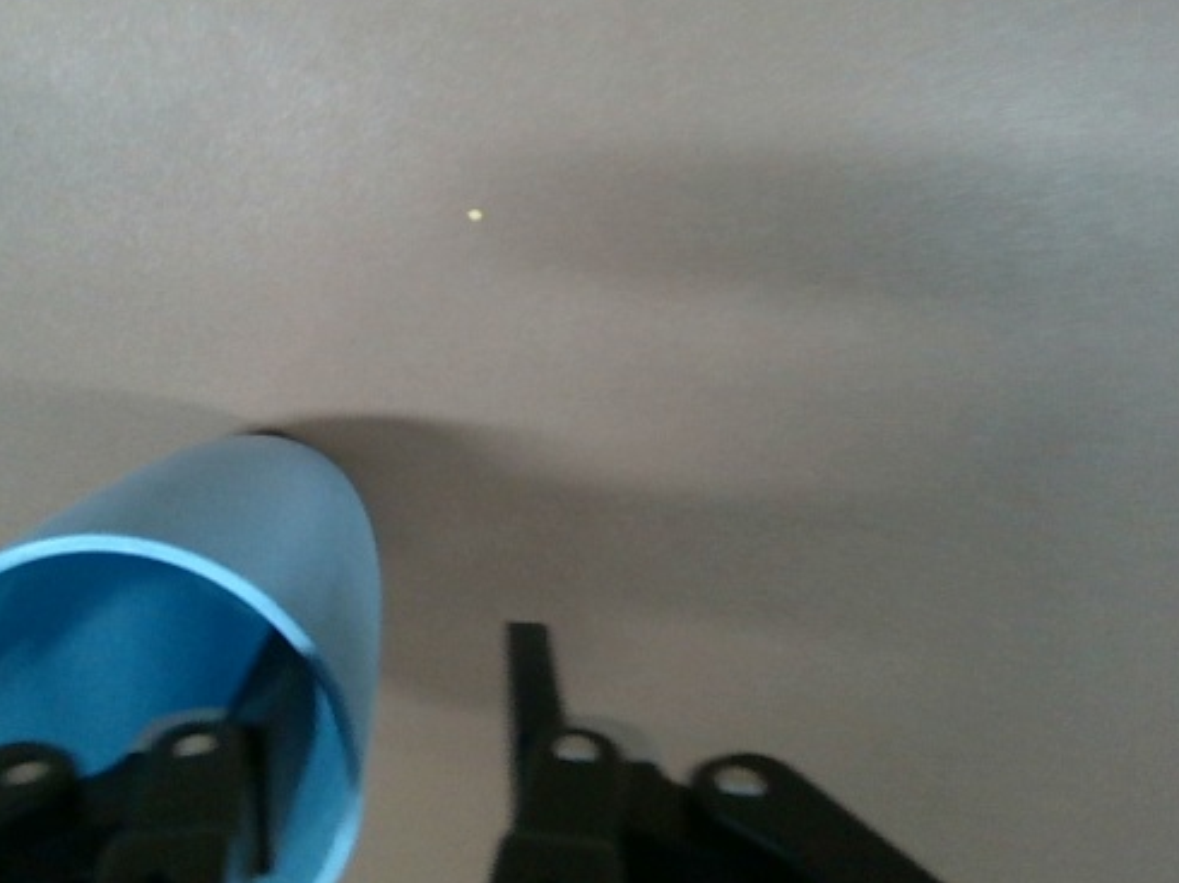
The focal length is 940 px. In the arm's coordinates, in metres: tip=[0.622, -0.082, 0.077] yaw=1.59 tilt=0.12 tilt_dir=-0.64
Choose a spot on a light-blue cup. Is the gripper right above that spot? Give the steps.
Light-blue cup: pixel (160, 672)
Where the gripper would land: (451, 536)
Offset right in the picture ≈ -0.067 m
Offset up in the picture ≈ -0.022 m
Picture right, in the arm's axes = (cos(yaw), sin(yaw)) = (cos(1.59), sin(1.59)) = (-0.019, 1.000)
Picture up, in the arm's axes = (-sin(yaw), cos(yaw)) = (-1.000, -0.019)
Move = offset right × picture right + offset up × picture up = -0.067 × (-0.019, 1.000) + (-0.022) × (-1.000, -0.019) = (0.023, -0.067) m
Target = tip + move = (0.622, -0.082) + (0.023, -0.067) = (0.645, -0.149) m
Length of the move = √(0.023² + (-0.067)²) = 0.071 m
Lined up (within 0.02 m)? 0.071 ≥ 0.02, so no
